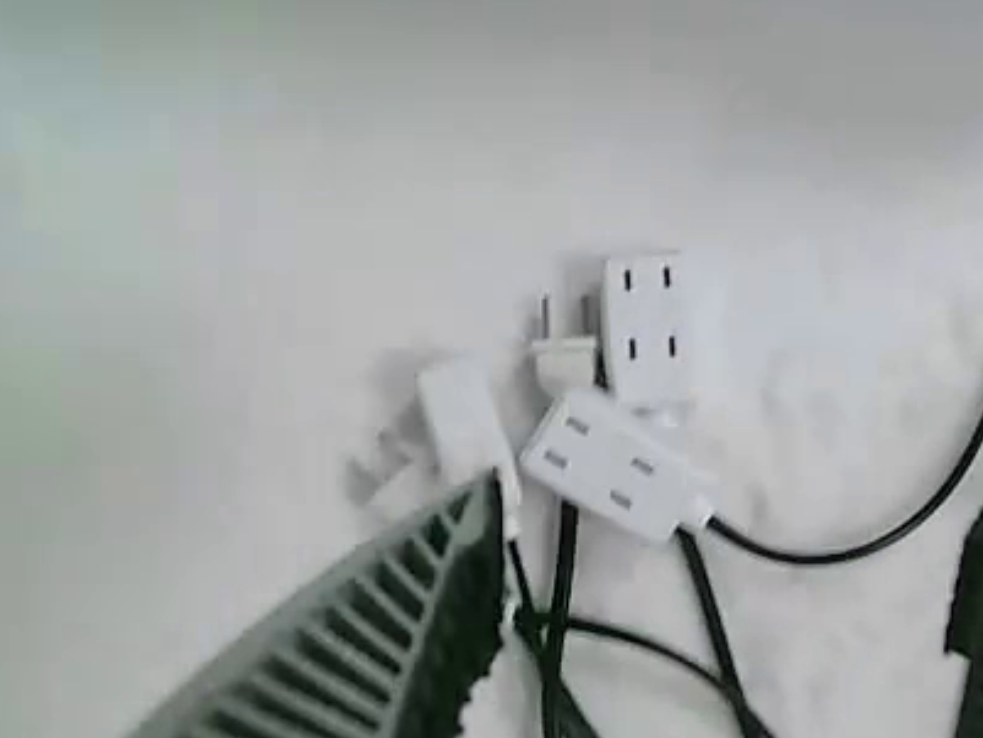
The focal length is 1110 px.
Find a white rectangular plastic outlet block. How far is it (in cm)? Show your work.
Position in the image: (596, 454)
Edge pixels: (543, 423), (706, 518)
Apparent size = sqrt((706 - 543)^2 + (518 - 423)^2) = 189 px
True size ≈ 5.5 cm
Depth = focal length * true size / apparent size = 1110 * 5.5 / 189 = 32.3 cm
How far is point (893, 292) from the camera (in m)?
0.340
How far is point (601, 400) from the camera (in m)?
0.311
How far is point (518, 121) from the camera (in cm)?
36.3
